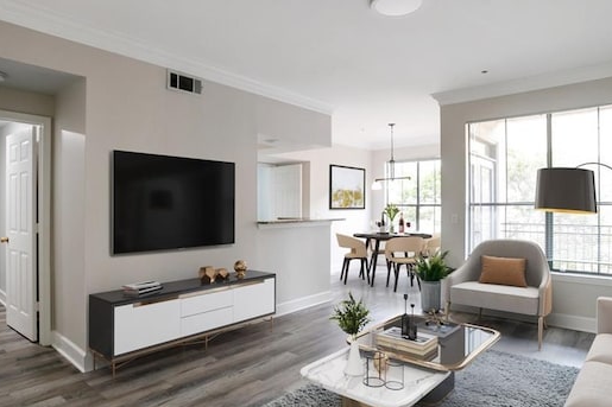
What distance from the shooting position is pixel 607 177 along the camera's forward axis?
4.26 m

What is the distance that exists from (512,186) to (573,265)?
1.05m

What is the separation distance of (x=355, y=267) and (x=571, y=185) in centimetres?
575

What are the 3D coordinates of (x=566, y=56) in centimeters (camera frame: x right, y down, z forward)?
(242, -137, 388)

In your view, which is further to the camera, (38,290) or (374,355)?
(38,290)

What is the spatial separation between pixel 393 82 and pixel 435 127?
295 cm

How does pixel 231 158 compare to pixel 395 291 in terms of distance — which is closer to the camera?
pixel 231 158

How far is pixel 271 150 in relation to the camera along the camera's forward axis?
586 centimetres

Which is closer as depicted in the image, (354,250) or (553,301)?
(553,301)

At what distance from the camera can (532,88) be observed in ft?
14.9

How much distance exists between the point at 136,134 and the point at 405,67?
8.62 ft

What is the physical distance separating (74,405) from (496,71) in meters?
4.69

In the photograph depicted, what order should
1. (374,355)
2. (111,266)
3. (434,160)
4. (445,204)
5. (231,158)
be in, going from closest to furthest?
(374,355) → (111,266) → (231,158) → (445,204) → (434,160)

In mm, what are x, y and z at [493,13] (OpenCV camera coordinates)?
(1349, -1368, 3001)

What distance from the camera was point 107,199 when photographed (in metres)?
3.35

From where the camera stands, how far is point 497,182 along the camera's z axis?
16.4 feet

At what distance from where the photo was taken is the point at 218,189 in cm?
416

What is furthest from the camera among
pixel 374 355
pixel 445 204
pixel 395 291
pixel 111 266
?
pixel 395 291

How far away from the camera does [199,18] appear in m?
3.05

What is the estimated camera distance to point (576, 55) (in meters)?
3.86

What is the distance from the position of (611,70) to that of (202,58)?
395cm

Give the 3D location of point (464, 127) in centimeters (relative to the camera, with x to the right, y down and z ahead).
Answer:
(191, -92, 504)

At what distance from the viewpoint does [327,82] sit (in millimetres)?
4576
